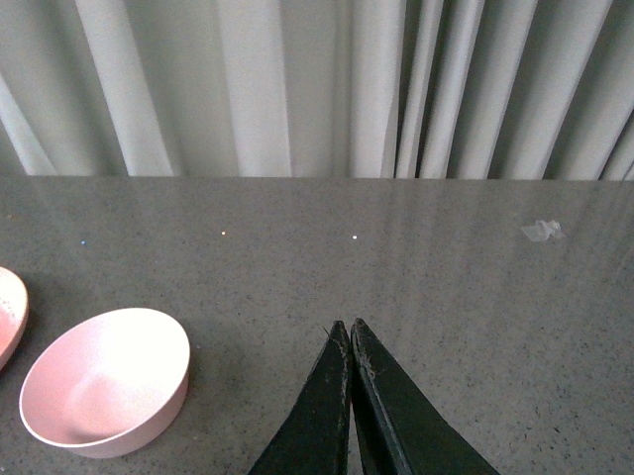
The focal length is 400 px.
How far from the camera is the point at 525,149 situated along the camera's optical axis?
0.620 metres

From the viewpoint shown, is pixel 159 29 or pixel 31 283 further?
pixel 159 29

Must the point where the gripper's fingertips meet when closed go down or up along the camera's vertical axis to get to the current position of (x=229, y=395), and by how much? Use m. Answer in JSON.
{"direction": "down", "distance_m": 0.106}

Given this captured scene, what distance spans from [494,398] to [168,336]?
0.281m

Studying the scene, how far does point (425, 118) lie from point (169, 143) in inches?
15.83

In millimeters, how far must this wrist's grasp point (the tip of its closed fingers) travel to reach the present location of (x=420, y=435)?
39

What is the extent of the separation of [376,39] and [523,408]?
0.459 m

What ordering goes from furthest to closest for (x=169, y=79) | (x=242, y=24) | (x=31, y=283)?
(x=169, y=79)
(x=242, y=24)
(x=31, y=283)

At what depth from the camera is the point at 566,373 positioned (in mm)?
346

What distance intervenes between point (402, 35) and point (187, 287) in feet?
1.368

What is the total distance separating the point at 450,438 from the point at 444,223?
50.9 cm

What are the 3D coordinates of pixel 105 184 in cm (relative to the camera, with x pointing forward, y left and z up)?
(63.4, 34.3, 9.4)

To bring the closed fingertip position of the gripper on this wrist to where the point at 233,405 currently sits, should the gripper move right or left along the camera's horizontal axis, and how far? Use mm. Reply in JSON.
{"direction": "left", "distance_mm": 77}

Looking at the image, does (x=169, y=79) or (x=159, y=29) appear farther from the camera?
(x=169, y=79)

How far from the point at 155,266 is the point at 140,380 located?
0.530ft

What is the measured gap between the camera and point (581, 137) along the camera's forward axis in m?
0.601

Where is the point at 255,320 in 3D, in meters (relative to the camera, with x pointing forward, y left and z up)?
(0.397, 0.063, -0.078)

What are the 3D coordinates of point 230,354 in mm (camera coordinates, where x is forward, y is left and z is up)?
(363, 80, -104)

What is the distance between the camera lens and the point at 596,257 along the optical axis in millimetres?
483

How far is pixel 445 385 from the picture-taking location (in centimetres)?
33.7

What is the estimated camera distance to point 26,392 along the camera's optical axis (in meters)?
0.288

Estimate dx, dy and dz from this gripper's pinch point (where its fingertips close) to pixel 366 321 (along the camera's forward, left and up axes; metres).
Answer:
(0.297, -0.041, -0.057)

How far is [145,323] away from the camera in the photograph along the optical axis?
347 millimetres

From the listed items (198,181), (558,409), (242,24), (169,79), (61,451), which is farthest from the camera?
(198,181)

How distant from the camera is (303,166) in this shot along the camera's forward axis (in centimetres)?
64.2

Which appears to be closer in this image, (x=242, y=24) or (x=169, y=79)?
(x=242, y=24)

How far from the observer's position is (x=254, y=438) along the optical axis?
29.9 cm
